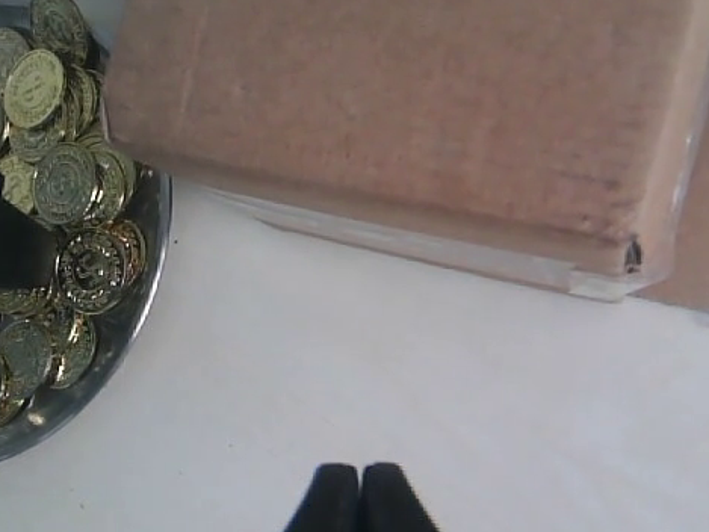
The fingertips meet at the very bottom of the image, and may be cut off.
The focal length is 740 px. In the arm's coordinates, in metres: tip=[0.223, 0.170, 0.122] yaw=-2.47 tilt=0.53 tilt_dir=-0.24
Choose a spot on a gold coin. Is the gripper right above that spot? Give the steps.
Gold coin: at (37, 80)
Going straight down, the gripper lands at: (486, 432)
Gap right in the image ~ -0.190 m
Gap up in the image ~ 0.140 m
Image right, in the arm's axes = (cos(yaw), sin(yaw)) = (cos(-2.47), sin(-2.47)) = (-0.783, -0.622)
Image up, in the arm's axes = (-sin(yaw), cos(yaw)) = (0.622, -0.783)
Move = gap right * image right + gap up * image up = -0.190 * (-0.783, -0.622) + 0.140 * (0.622, -0.783) = (0.236, 0.009) m
Target = tip + move = (0.223, 0.170) + (0.236, 0.009) = (0.459, 0.179) m
Length of the move = sqrt(0.236**2 + 0.009**2) = 0.236 m
Lined up (within 0.02 m)? 0.236 >= 0.02, so no
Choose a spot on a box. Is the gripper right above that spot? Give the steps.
Box: at (501, 129)
Going straight down, the gripper lands at: (486, 432)
Gap right in the image ~ 0.019 m
Gap up in the image ~ 0.072 m
Image right, in the arm's axes = (cos(yaw), sin(yaw)) = (cos(-2.47), sin(-2.47)) = (-0.783, -0.622)
Image up, in the arm's axes = (-sin(yaw), cos(yaw)) = (0.622, -0.783)
Move = gap right * image right + gap up * image up = 0.019 * (-0.783, -0.622) + 0.072 * (0.622, -0.783) = (0.030, -0.068) m
Target = tip + move = (0.223, 0.170) + (0.030, -0.068) = (0.253, 0.102) m
Length of the move = sqrt(0.030**2 + (-0.068)**2) = 0.074 m
Lined up (within 0.02 m)? 0.074 >= 0.02, so no
